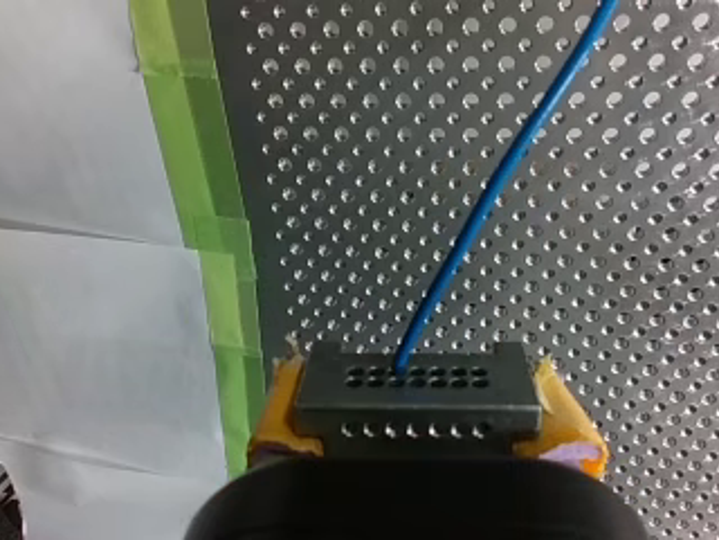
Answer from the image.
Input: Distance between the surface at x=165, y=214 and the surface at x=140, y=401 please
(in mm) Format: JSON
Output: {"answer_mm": 192}
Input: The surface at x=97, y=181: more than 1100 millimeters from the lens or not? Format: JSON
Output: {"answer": false}
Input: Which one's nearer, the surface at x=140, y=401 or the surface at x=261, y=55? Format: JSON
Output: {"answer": "surface at x=261, y=55"}
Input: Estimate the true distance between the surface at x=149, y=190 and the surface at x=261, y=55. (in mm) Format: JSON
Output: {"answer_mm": 130}
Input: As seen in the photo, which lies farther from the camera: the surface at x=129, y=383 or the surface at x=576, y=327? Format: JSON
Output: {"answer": "surface at x=129, y=383"}
